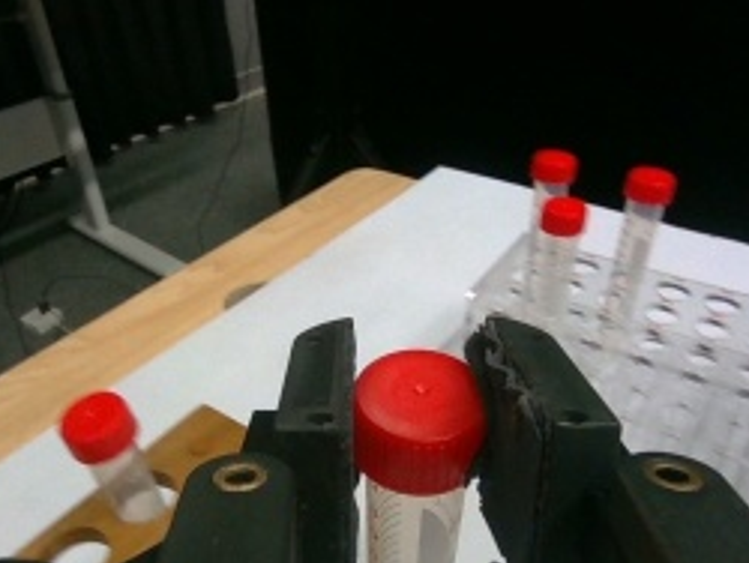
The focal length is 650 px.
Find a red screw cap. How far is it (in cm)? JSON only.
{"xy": [420, 405], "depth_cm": 8.5}
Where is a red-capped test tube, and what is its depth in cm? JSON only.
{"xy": [97, 420], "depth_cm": 19.0}
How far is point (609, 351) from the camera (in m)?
0.308
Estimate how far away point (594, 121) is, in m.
1.053
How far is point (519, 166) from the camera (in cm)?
122.6
